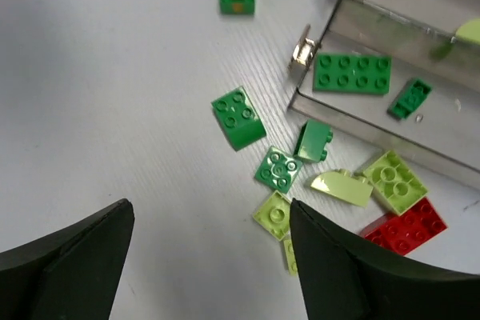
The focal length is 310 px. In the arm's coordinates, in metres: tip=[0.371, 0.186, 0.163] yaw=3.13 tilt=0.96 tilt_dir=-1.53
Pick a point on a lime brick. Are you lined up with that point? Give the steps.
Lime brick: pixel (273, 215)
Spot straight below the gripper: (228, 200)
Error right in the picture: about 0.039 m
Error up in the picture: about -0.013 m
Picture right, in the arm's axes = (cos(yaw), sin(yaw)) = (cos(3.13), sin(3.13)) = (-1.000, 0.012)
Picture up, in the arm's axes = (-sin(yaw), cos(yaw)) = (-0.012, -1.000)
Move = error right * picture right + error up * picture up = 0.039 * (-1.000, 0.012) + (-0.013) * (-0.012, -1.000) = (-0.039, 0.013) m
New position = tip + move = (0.371, 0.186) + (-0.039, 0.013) = (0.332, 0.199) m
Distance to move = sqrt((-0.039)^2 + 0.013^2) = 0.041 m
Lined up (within 0.02 m)? 0.041 >= 0.02, so no
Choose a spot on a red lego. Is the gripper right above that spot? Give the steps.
Red lego: pixel (398, 234)
Spot straight below the gripper: (228, 200)
Error right in the picture: about 0.143 m
Error up in the picture: about -0.027 m
Picture right, in the arm's axes = (cos(yaw), sin(yaw)) = (cos(3.13), sin(3.13)) = (-1.000, 0.012)
Picture up, in the arm's axes = (-sin(yaw), cos(yaw)) = (-0.012, -1.000)
Move = error right * picture right + error up * picture up = 0.143 * (-1.000, 0.012) + (-0.027) * (-0.012, -1.000) = (-0.143, 0.029) m
New position = tip + move = (0.371, 0.186) + (-0.143, 0.029) = (0.228, 0.215) m
Distance to move = sqrt((-0.143)^2 + 0.029^2) = 0.146 m
Lined up (within 0.02 m)? 0.146 >= 0.02, so no
